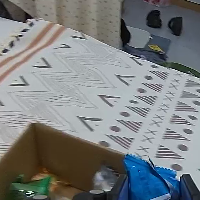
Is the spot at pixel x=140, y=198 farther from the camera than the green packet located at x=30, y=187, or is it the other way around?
the green packet located at x=30, y=187
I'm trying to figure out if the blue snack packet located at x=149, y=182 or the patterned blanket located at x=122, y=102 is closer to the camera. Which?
the blue snack packet
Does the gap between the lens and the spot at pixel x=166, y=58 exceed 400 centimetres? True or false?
false
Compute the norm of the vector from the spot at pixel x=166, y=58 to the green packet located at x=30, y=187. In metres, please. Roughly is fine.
1.46 metres
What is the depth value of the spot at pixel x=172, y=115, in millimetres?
484 millimetres
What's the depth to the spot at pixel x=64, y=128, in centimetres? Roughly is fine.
44 centimetres
